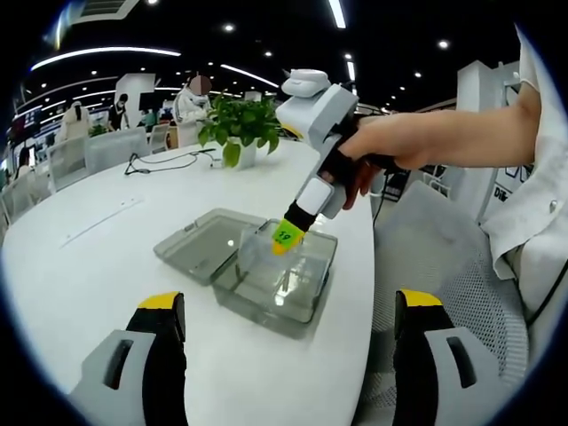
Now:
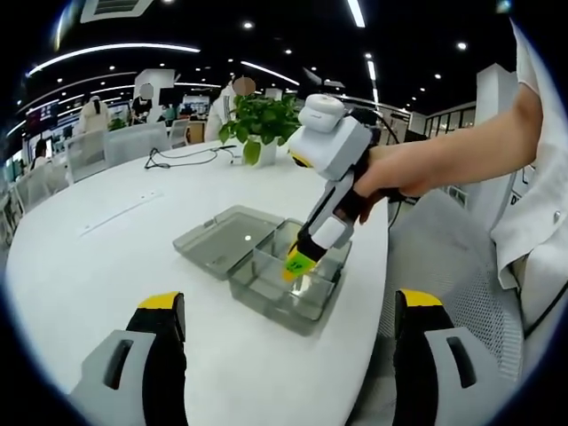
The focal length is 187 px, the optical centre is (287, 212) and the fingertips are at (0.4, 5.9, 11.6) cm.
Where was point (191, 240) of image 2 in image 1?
[172, 245]
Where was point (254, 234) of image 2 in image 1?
[236, 238]
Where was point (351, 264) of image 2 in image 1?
[339, 263]
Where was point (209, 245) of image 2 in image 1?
[191, 250]
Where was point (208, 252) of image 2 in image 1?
[189, 257]
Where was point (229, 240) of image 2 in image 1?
[211, 245]
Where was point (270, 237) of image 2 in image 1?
[253, 239]
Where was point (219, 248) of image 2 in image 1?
[201, 252]
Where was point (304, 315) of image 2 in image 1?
[294, 318]
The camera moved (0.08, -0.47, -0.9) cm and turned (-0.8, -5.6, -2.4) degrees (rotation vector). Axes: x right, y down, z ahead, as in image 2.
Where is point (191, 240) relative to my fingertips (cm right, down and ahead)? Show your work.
Match in image 1: (172, 245)
Lens distortion: too large to triangulate
Estimated depth ≈ 26.3 cm
Right of the camera ≈ -15.1 cm
Down from the camera ≈ 4.4 cm
From the fingertips = (right, down, depth) - fingertips = (-15.1, 4.4, 26.3) - (0.4, 5.9, 11.6) = (-15.5, -1.5, 14.7) cm
If I closed now, would that point be between the fingertips? no
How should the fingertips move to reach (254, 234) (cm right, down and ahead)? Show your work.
Match in image 1: (236, 238)
Lens distortion: small
Corrected for the turn = (236, 238) rotated by (0.8, 5.6, 2.4) degrees = (254, 233)
Shift in y = 233 - 234 = -1 px, too small to triangulate
Estimated depth ≈ 30.4 cm
Right of the camera ≈ -5.6 cm
Down from the camera ≈ 3.7 cm
From the fingertips = (right, down, depth) - fingertips = (-5.6, 3.7, 30.4) - (0.4, 5.9, 11.6) = (-6.0, -2.2, 18.8) cm
If I closed now, would that point be between the fingertips? no
